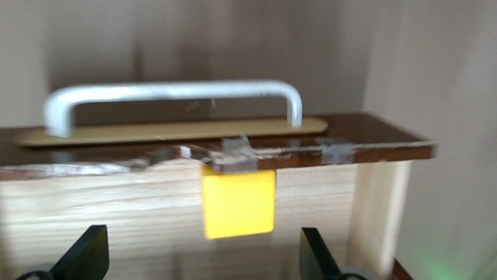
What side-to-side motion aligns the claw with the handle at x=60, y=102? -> About 10.4 cm left.
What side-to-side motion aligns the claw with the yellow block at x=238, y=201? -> About 1.9 cm right.
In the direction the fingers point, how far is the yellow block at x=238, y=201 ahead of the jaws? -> 7.2 cm from the fingertips.
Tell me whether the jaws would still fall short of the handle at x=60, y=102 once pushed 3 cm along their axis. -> Yep.
